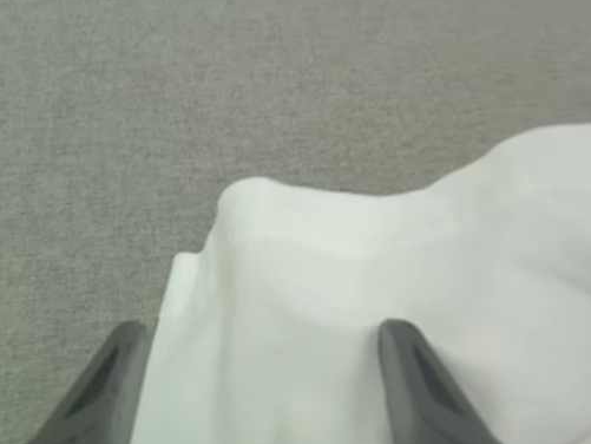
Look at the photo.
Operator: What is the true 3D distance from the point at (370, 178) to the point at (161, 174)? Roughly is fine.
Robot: 66 millimeters
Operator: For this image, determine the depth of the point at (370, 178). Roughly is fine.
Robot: 189 millimeters
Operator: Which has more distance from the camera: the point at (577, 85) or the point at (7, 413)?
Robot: The point at (577, 85)
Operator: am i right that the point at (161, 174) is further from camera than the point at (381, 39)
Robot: No
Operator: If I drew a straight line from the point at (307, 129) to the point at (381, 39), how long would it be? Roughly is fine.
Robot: 63 millimeters
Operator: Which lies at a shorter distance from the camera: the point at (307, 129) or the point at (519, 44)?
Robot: The point at (307, 129)
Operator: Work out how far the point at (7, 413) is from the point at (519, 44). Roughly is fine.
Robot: 231 millimeters
